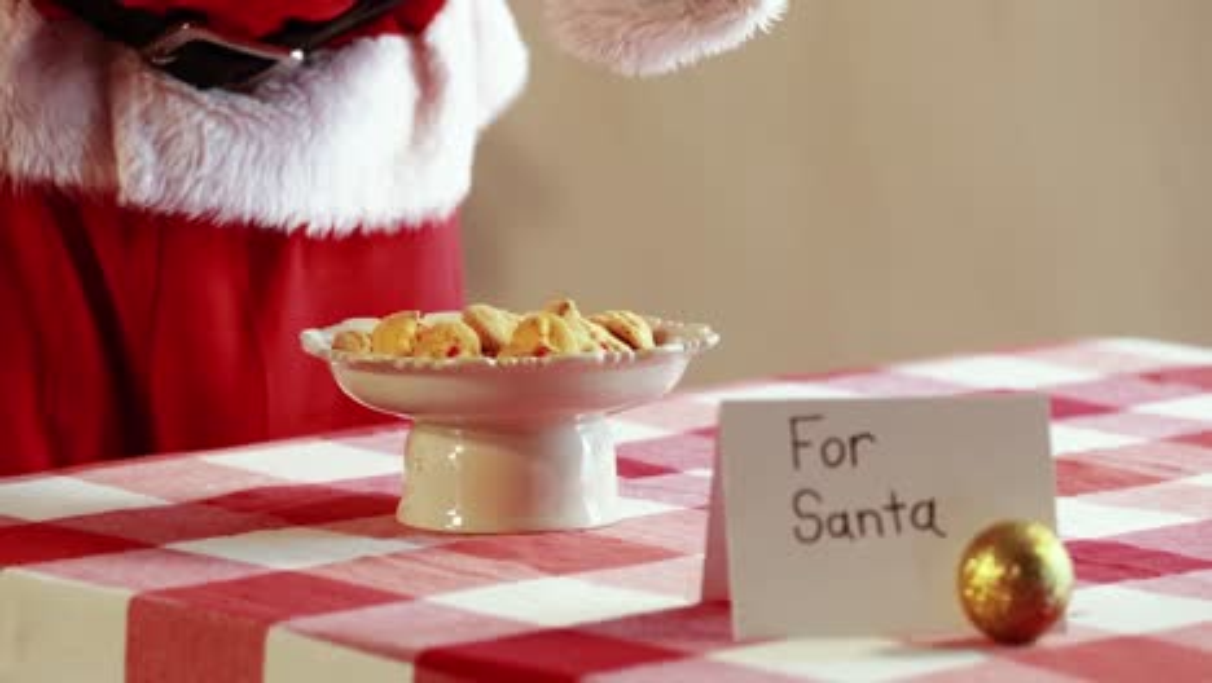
1. Report the depth value at the golden brown cookie at (542, 337). Measure in m.
The range from the camera to the golden brown cookie at (542, 337) is 1.96 meters.
2. What is the Euclidean distance between the golden brown cookie at (542, 337) and the gold ornament ball at (1016, 580) in m?
The direct distance between the golden brown cookie at (542, 337) and the gold ornament ball at (1016, 580) works out to 0.33 meters.
3. What would you say the width of the gold ornament ball is in m?
In reality, the gold ornament ball is 0.05 meters wide.
4. How long is the white note card please in m?
In real life, the white note card is about 0.15 meters long.
